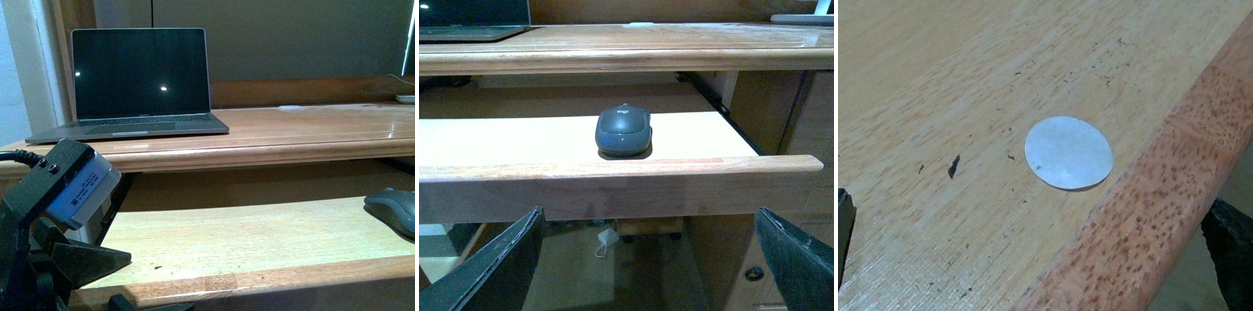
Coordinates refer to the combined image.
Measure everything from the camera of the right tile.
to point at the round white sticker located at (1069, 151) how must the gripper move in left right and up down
right: 1.4cm, up: 0.2cm
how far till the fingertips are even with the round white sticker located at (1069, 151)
2.1cm
